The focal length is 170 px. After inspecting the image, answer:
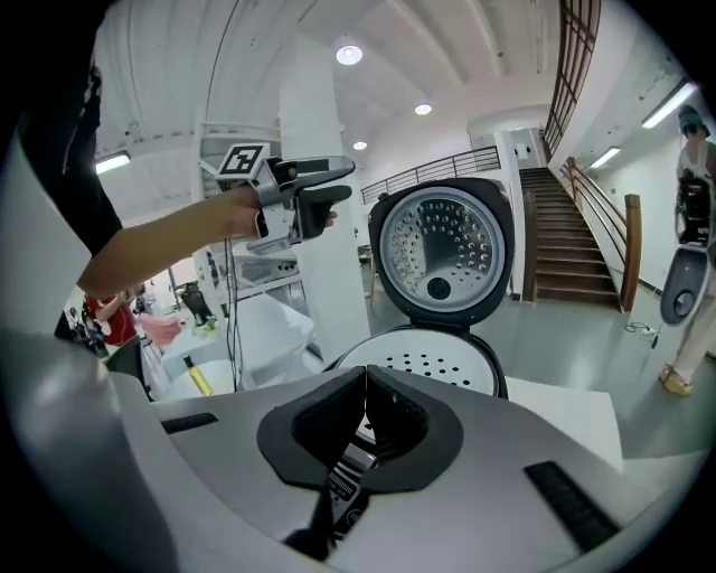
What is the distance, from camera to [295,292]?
3850 mm

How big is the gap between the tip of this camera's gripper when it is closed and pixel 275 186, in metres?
0.21

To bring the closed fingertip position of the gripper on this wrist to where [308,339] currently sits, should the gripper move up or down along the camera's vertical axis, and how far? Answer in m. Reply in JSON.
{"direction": "down", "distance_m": 0.292}

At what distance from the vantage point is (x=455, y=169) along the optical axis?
4969 mm

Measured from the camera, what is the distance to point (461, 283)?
286 millimetres

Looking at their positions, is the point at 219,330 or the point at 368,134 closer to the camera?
the point at 219,330

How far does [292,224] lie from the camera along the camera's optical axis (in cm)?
21.5

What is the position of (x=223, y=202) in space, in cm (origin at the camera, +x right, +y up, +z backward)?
(-18.6, 10.7, -16.6)

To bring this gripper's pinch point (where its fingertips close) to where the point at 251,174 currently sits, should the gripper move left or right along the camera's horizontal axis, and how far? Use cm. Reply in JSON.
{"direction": "left", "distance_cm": 13.6}

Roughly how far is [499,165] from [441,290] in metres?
6.85

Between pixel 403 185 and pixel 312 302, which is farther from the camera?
pixel 403 185

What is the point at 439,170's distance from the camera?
532.9 cm

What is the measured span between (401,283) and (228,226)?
0.32m

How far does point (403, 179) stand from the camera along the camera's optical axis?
6.25 m

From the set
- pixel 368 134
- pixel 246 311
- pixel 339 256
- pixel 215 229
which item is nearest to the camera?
pixel 215 229

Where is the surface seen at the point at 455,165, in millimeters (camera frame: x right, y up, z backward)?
(3205, 4318, -4904)

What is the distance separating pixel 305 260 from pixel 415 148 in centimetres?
737.2

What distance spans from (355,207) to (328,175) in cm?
770.5

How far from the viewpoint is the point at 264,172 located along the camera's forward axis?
0.548 ft

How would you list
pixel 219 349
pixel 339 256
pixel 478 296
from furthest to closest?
pixel 219 349
pixel 339 256
pixel 478 296

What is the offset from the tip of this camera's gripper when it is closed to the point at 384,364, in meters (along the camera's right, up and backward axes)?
(0.041, -0.100, -0.200)

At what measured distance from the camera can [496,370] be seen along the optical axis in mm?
190

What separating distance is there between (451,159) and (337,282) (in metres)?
6.90

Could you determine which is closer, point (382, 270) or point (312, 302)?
point (382, 270)

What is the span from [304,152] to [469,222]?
79.7 cm

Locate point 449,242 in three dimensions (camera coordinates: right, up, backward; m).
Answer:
(0.145, 0.075, -0.275)

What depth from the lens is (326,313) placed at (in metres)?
0.83
